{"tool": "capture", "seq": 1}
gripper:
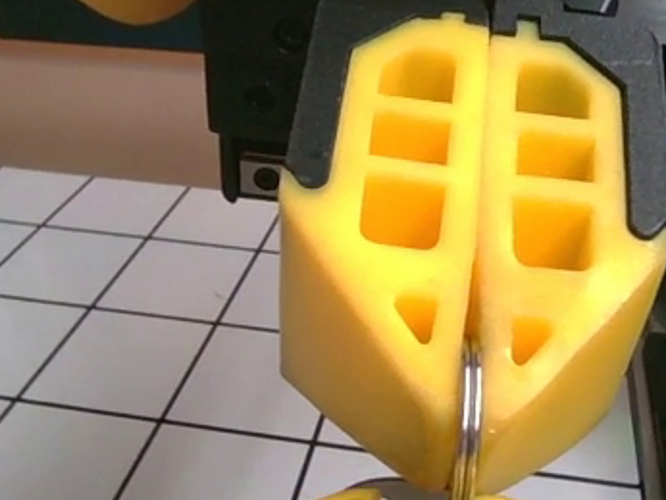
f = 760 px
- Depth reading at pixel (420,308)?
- It's 3.5 inches away.
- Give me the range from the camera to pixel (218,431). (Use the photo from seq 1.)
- Depth: 19.1 inches.
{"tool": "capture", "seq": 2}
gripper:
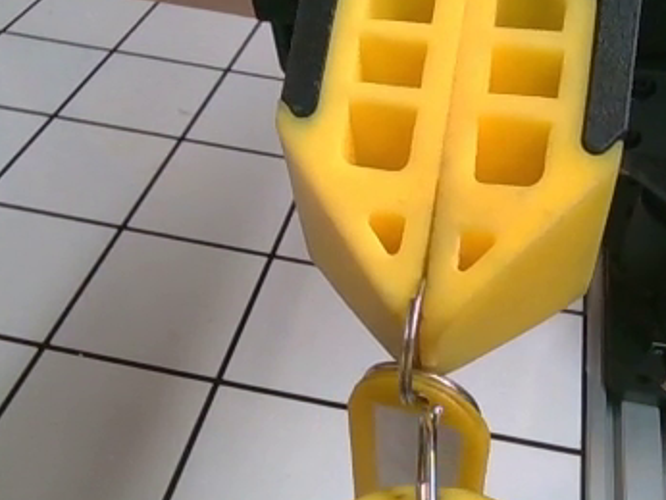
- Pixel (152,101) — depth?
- I'd say 24.0 inches.
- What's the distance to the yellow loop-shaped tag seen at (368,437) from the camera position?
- The yellow loop-shaped tag seen at (368,437) sits about 4.4 inches away.
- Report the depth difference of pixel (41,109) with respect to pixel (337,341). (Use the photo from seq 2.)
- My estimate is 6.1 inches.
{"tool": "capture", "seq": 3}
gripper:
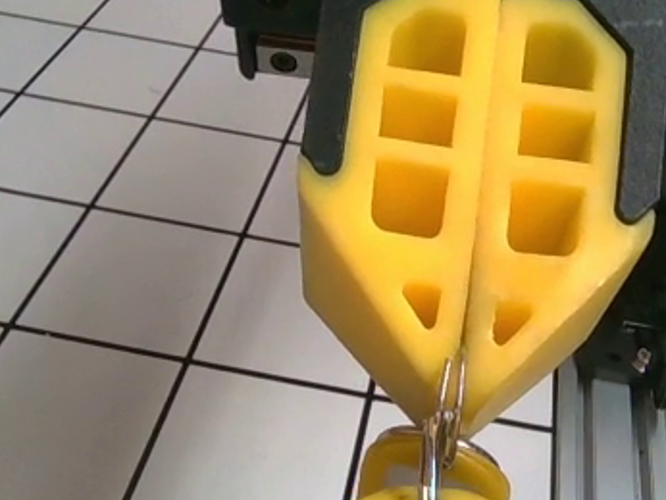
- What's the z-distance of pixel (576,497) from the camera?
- The depth is 14.5 inches.
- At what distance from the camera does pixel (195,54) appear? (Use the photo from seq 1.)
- Depth: 29.7 inches.
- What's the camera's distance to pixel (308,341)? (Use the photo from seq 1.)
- Estimated at 4.0 inches.
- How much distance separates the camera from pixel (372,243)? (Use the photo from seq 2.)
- I'd estimate 4.1 inches.
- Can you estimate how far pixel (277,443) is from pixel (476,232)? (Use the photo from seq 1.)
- roughly 15.9 inches
